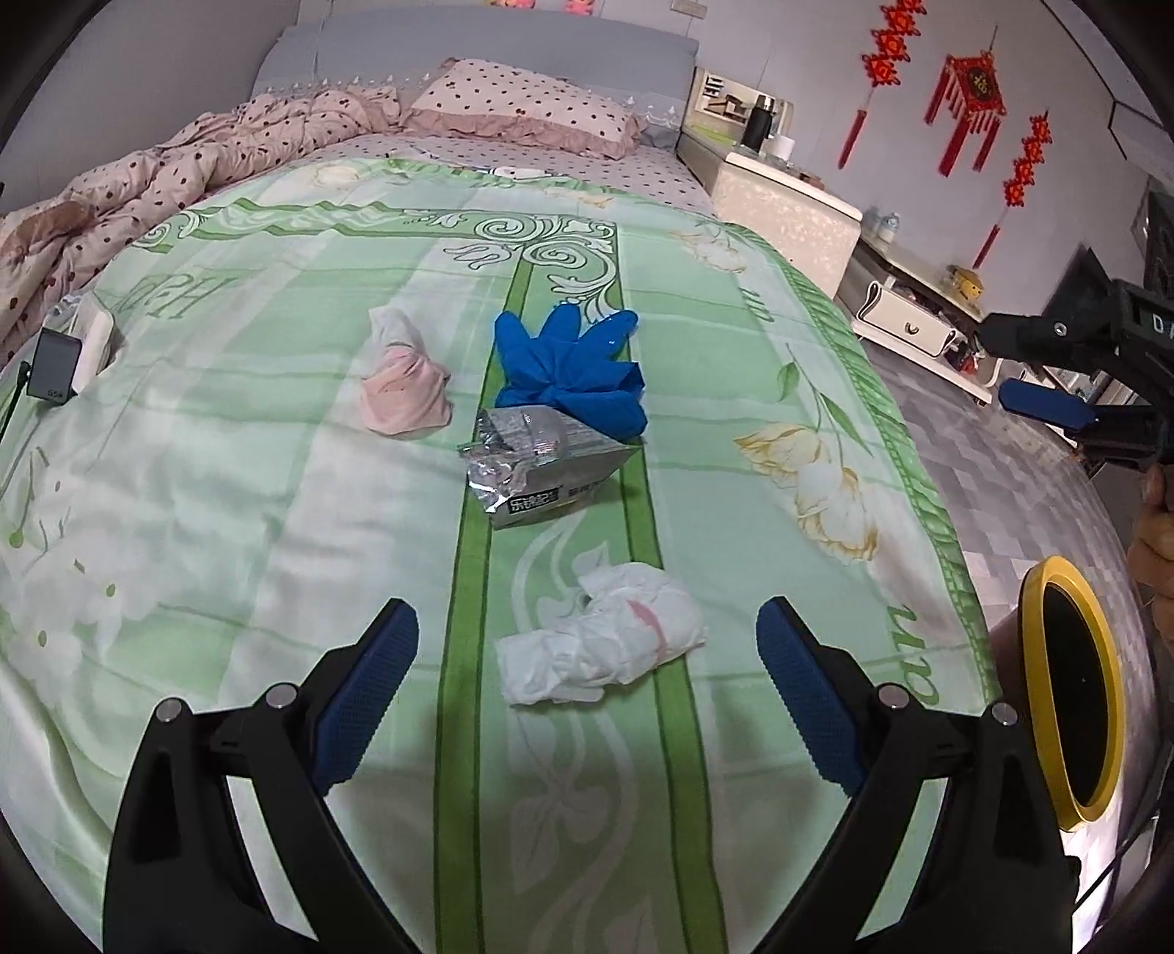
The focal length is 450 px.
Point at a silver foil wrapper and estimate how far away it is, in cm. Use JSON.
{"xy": [540, 467], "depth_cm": 20.7}
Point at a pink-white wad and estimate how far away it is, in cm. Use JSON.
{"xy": [400, 382], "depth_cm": 21.9}
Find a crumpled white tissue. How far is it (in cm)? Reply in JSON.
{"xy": [602, 643], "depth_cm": 15.3}
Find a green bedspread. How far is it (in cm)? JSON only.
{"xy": [257, 478], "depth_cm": 19.7}
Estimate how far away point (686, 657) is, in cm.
18.1
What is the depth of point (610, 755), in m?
0.146
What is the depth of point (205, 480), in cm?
18.5
